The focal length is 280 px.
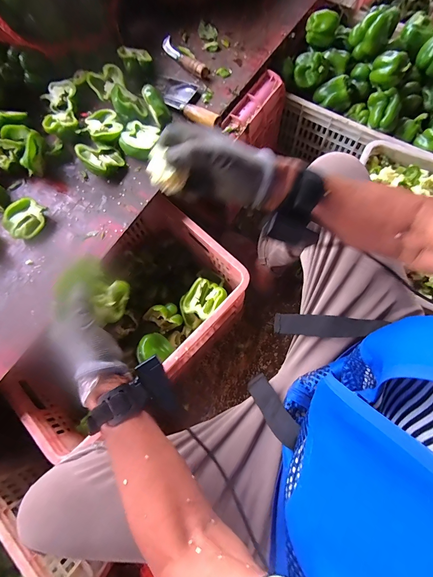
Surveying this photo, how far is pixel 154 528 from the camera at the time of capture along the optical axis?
26.6 centimetres

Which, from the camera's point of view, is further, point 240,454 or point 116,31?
point 116,31

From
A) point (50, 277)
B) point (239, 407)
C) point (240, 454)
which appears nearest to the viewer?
point (240, 454)

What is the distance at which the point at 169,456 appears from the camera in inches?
12.35

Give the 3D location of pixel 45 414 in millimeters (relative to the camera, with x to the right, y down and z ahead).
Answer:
(-350, 259, 583)

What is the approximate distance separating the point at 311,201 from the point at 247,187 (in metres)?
0.077

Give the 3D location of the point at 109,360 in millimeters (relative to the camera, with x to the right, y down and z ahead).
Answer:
(-128, 86, 341)

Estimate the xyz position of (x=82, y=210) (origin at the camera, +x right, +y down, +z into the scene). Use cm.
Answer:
(-28.2, -16.4, 59.7)

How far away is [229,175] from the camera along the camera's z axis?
306mm

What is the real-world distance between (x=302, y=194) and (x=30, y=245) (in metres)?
0.549

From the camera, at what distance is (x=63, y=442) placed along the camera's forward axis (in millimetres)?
557

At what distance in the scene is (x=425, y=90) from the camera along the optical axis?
0.696m

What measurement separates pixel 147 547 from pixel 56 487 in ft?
0.498

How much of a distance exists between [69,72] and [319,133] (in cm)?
65.0

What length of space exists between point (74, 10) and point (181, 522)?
37.25 inches

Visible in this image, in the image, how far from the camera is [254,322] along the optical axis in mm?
862

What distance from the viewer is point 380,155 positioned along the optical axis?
68.5 cm

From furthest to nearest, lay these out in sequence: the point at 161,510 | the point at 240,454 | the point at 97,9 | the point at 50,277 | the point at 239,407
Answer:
the point at 97,9 > the point at 50,277 > the point at 239,407 > the point at 240,454 > the point at 161,510

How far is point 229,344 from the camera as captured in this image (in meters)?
0.841

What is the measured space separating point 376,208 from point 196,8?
0.754 m

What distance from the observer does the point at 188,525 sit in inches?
10.76

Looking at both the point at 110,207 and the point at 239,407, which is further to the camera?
the point at 110,207
